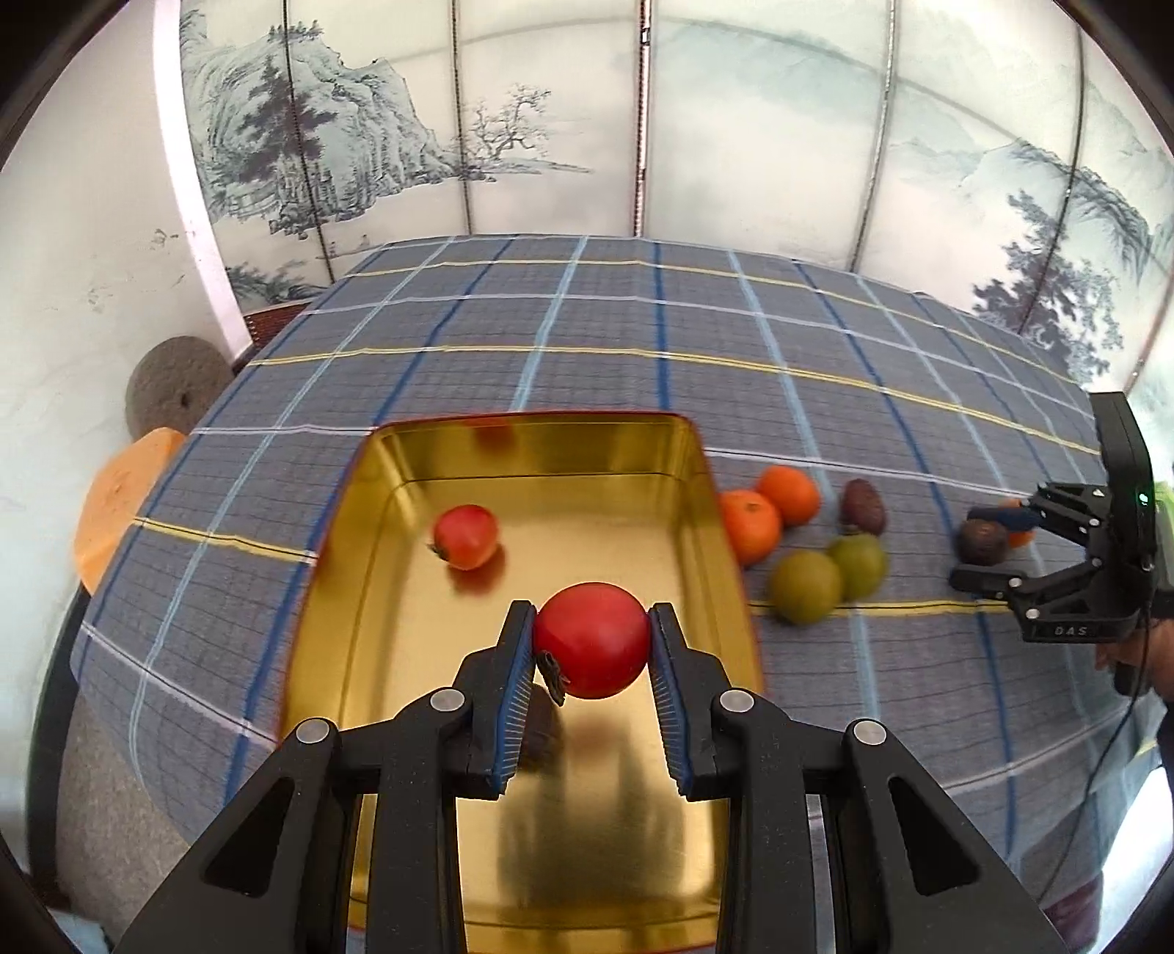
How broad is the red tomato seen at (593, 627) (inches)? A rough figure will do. 1 in.
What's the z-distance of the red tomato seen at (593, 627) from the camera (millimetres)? 101 mm.
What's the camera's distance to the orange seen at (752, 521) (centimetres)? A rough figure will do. 21 cm.
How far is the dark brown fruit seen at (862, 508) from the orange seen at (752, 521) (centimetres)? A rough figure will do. 8 cm.
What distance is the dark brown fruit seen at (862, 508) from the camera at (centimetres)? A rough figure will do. 22 cm.
